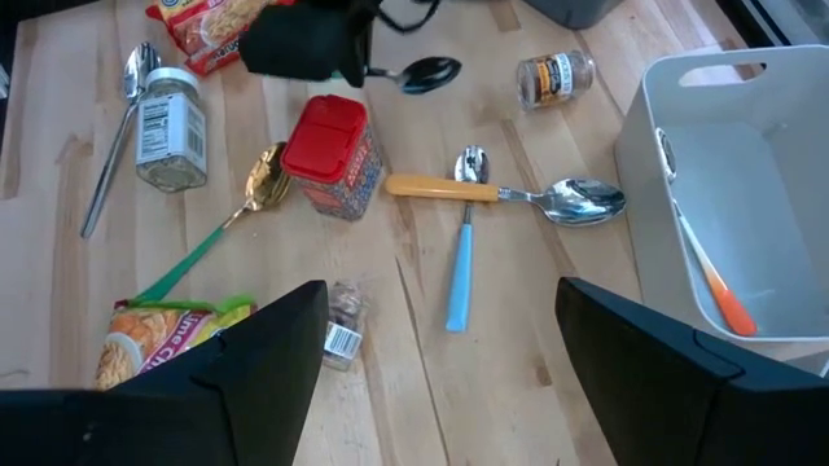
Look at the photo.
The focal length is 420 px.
is the handle located at [404, 185] on the gripper's right side
a) Yes
b) No
b
Gripper aimed at the red-capped spice jar, within 2 inches?
a) Yes
b) No
b
how far forward along the approach axis is the red-capped spice jar relative to the finger tips
a) 1.6 inches
b) 3.4 inches
c) 7.5 inches
c
Along the gripper's pointing direction, how far is the fingertip plane from the handle located at [404, 185]?
a) 17.9 inches
b) 5.5 inches
c) 9.9 inches
c
